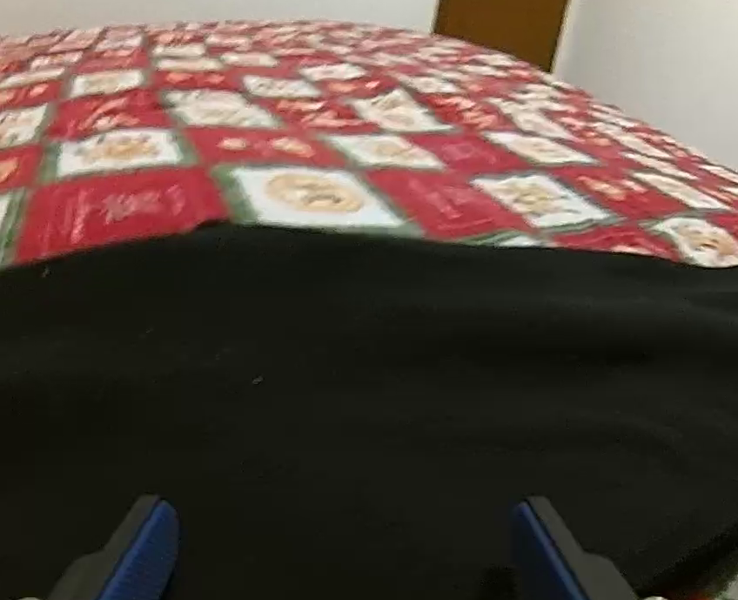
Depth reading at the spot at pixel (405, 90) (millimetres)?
610 mm
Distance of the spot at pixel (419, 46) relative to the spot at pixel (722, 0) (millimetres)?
1933 mm
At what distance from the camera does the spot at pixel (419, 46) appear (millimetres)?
1185 mm
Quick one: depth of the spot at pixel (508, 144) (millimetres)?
470 mm
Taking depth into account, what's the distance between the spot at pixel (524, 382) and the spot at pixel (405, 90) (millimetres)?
521 mm
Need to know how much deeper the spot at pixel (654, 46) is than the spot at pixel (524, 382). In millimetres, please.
2130 mm
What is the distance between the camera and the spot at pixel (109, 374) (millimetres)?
132 mm
